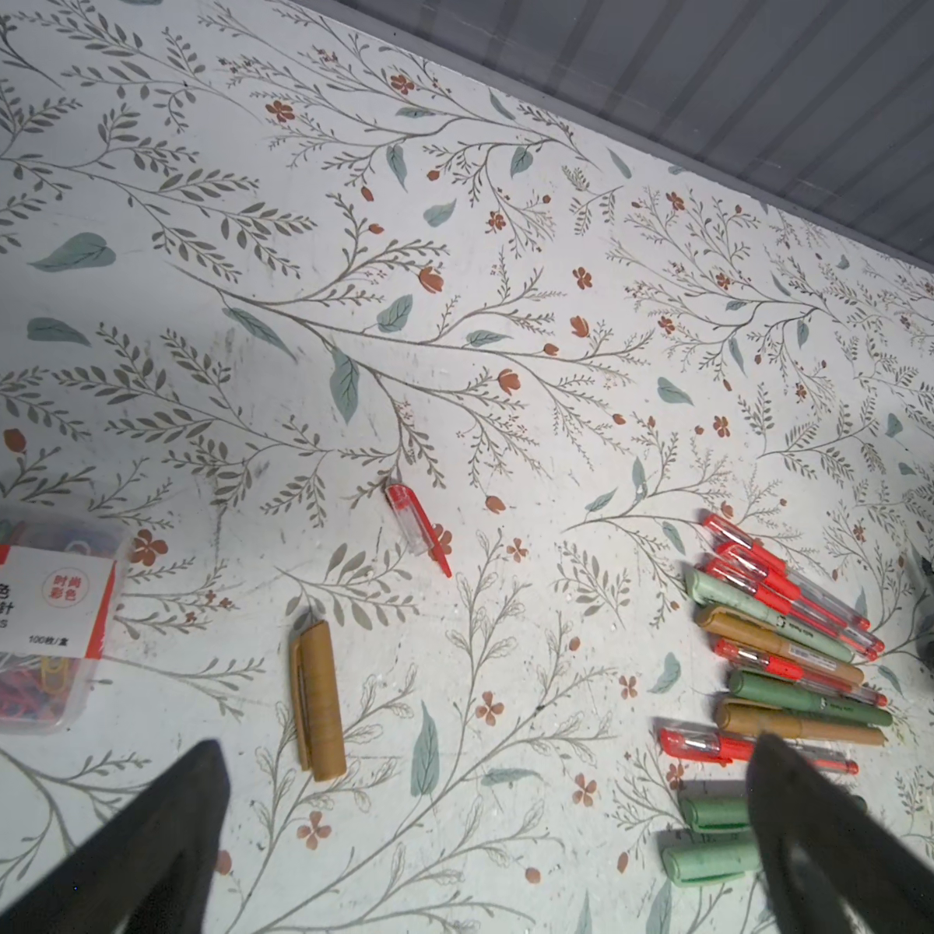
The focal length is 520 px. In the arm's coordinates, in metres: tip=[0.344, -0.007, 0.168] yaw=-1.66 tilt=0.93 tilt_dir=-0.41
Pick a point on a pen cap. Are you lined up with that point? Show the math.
Pen cap: pixel (314, 672)
Where the gripper would land if lowered vertically: (345, 729)
Gap right in the image ≈ -0.017 m
Gap up in the image ≈ 0.021 m
Image right, in the arm's axes = (cos(yaw), sin(yaw)) = (cos(-1.66), sin(-1.66)) = (-0.089, -0.996)
Image up, in the arm's axes = (-sin(yaw), cos(yaw)) = (0.996, -0.089)
Move = gap right × image right + gap up × image up = -0.017 × (-0.089, -0.996) + 0.021 × (0.996, -0.089) = (0.022, 0.015) m
Target = tip + move = (0.344, -0.007) + (0.022, 0.015) = (0.366, 0.008) m
Distance to move = √(0.022² + 0.015²) = 0.027 m
Lined up (within 0.02 m)? 0.027 ≥ 0.02, so no
